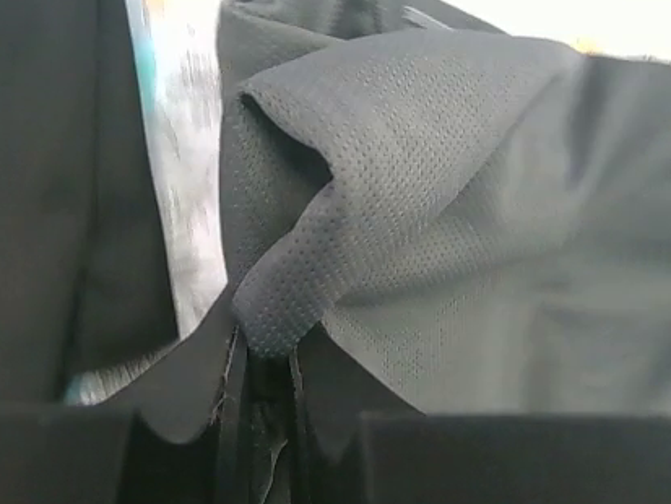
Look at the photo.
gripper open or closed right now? Closed on the fabric
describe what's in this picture A dark gripper at the bottom of the frame is pinching a fold of grey perforated fabric, with more dark material at the left and a bright, blurry surface behind.
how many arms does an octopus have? An octopus has eight arms.
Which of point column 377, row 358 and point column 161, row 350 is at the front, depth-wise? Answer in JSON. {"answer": "point column 377, row 358"}
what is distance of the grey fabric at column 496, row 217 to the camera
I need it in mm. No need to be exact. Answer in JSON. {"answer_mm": 164}
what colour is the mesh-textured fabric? The mesh-textured fabric is grey.
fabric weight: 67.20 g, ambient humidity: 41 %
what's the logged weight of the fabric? The logged fabric weight is 67.20 g.
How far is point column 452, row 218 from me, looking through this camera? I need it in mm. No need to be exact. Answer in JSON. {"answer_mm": 155}
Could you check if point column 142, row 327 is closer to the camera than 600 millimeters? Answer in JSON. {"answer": true}
